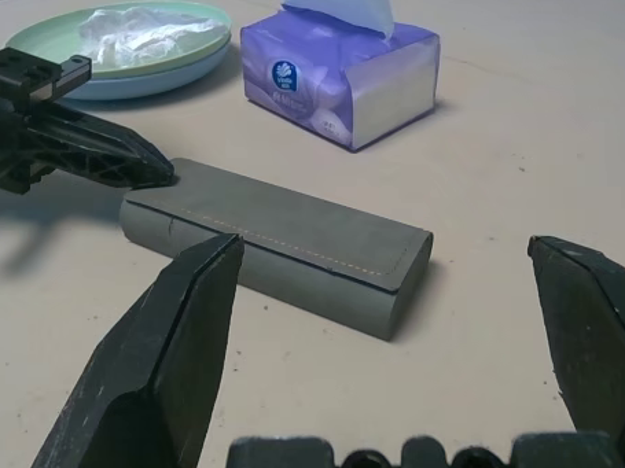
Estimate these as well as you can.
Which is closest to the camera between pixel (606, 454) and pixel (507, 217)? pixel (606, 454)
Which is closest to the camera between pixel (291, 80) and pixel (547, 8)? pixel (291, 80)
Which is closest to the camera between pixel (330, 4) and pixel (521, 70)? pixel (330, 4)
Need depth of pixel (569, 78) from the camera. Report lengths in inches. about 18.7 inches
